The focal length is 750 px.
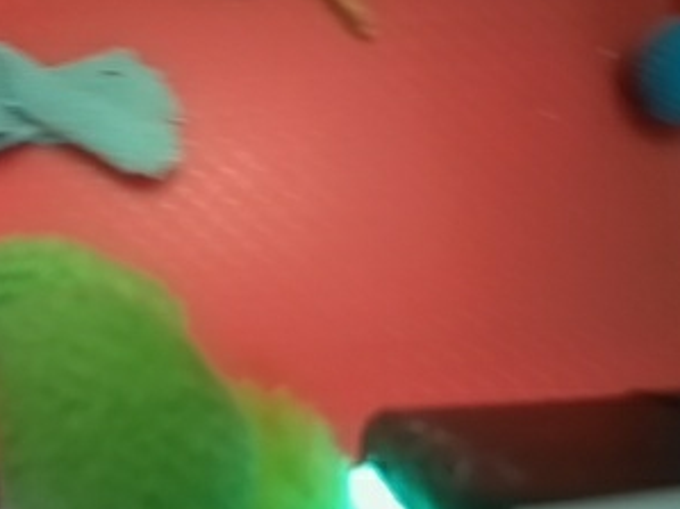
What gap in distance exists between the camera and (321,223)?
0.925ft

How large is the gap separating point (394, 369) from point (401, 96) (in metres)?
0.103

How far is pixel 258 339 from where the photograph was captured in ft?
0.896

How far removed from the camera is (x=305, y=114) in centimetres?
28.4

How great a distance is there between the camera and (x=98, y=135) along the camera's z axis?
247 mm

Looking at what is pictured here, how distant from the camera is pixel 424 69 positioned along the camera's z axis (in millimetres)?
296

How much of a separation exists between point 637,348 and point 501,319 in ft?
0.186

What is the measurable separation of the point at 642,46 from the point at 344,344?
0.527 feet

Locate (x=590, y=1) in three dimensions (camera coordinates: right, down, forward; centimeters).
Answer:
(10.0, -10.1, 31.5)

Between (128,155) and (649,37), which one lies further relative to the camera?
(649,37)

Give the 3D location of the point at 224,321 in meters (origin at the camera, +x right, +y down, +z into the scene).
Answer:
(-0.041, 0.024, 0.271)

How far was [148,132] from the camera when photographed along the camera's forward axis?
0.830 ft

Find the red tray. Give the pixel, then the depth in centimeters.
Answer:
(198, 246), 27.0 centimeters

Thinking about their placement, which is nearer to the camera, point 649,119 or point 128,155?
point 128,155

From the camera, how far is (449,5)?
30.0 cm

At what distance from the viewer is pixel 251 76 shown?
0.280 metres

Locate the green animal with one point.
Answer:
(139,494)

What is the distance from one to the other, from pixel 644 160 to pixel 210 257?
0.578 feet
